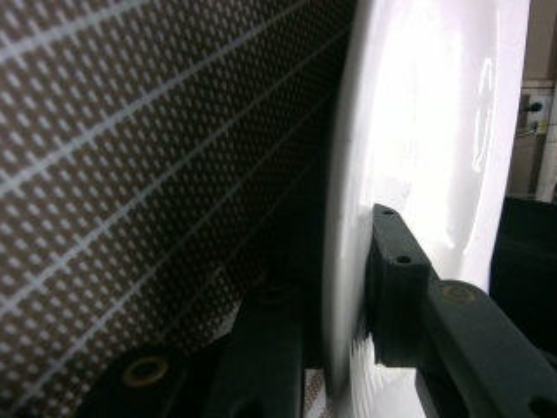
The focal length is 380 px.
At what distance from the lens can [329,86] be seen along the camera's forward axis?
9.4cm

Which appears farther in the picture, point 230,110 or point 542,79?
point 542,79

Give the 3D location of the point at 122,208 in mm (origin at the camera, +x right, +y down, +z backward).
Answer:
(-26, 0, -66)

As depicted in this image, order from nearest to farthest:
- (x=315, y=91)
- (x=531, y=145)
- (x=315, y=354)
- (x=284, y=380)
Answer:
(x=284, y=380) < (x=315, y=354) < (x=315, y=91) < (x=531, y=145)

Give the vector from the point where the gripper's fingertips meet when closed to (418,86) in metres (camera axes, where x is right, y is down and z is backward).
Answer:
(0.033, -0.053, -0.024)

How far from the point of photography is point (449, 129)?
17.9cm

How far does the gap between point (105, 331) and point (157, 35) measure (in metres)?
0.050

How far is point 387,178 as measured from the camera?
0.415 feet

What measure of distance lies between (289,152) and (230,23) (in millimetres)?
36

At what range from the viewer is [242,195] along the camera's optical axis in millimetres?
91

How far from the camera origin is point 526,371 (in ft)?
0.158

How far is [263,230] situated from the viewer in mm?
84

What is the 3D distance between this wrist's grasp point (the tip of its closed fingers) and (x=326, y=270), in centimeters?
4.4

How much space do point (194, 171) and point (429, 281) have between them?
2.02 inches

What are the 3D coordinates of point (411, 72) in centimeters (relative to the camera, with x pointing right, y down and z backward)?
(4.5, -4.6, -12.4)

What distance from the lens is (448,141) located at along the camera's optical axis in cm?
18.1

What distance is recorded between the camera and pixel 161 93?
6.7 centimetres

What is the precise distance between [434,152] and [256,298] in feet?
0.452

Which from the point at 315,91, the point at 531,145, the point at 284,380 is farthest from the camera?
the point at 531,145

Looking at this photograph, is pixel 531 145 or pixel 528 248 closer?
pixel 528 248

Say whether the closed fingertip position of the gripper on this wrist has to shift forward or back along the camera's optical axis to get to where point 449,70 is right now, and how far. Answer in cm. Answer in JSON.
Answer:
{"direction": "forward", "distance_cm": 5.0}

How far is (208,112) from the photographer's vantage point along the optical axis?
0.076 metres

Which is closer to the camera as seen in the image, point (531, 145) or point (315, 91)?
point (315, 91)

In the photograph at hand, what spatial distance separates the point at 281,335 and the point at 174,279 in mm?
29

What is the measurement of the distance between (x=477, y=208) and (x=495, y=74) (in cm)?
6.8

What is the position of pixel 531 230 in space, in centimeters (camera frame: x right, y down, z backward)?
(92.3, 7.9, -129.5)

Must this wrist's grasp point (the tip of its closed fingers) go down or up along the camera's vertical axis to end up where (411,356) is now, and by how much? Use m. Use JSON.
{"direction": "down", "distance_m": 0.022}
